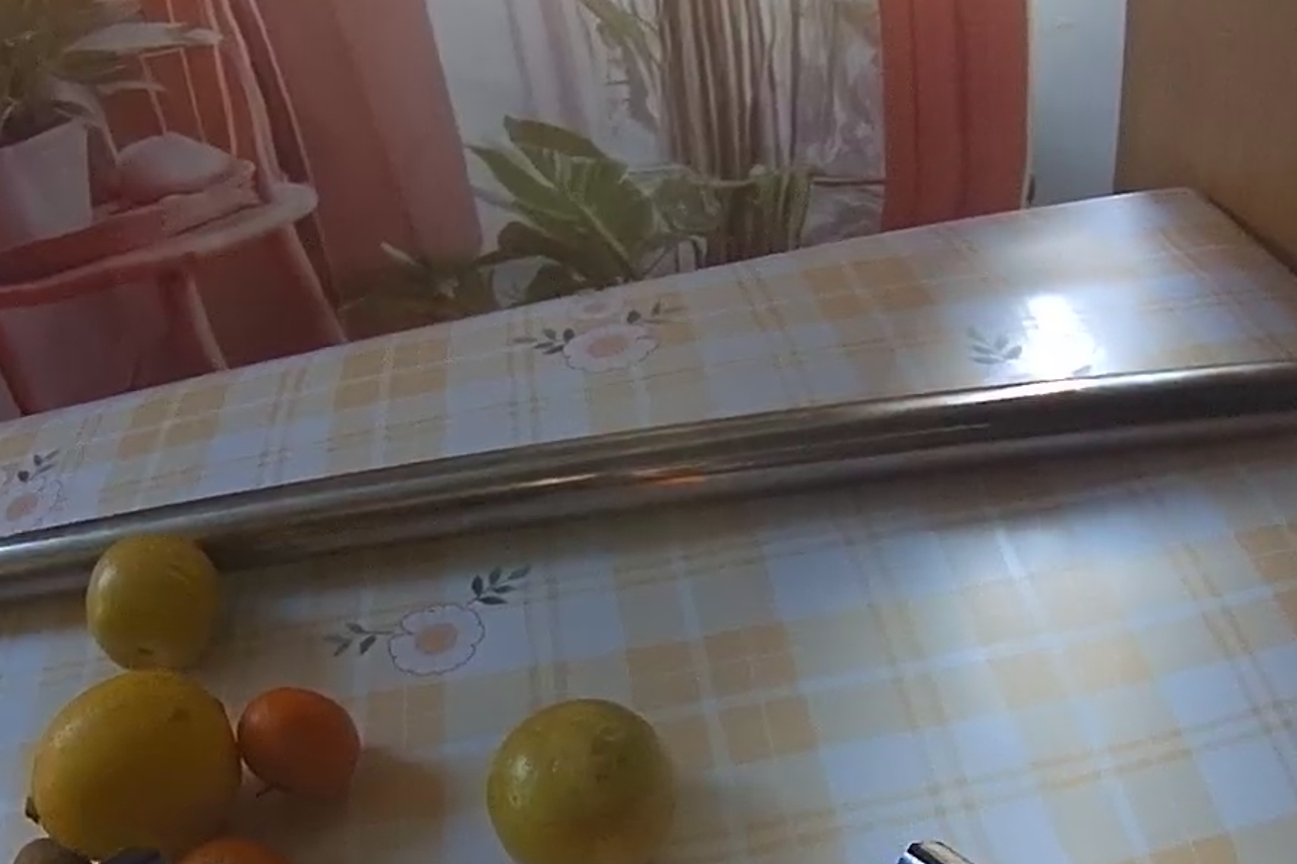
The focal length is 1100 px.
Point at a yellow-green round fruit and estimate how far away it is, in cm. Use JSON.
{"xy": [580, 779], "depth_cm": 26.0}
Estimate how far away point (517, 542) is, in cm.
37.7
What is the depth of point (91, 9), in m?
0.614
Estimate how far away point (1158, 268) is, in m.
0.429
